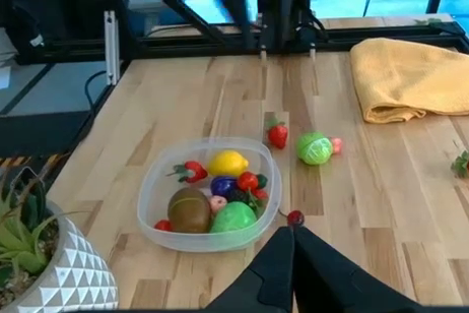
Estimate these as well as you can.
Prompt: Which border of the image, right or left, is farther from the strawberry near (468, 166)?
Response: left

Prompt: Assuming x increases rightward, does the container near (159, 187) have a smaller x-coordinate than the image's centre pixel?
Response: yes

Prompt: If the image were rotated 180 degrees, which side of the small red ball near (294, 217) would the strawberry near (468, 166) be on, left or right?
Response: left

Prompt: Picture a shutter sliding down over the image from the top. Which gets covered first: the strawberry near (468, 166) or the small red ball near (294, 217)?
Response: the strawberry

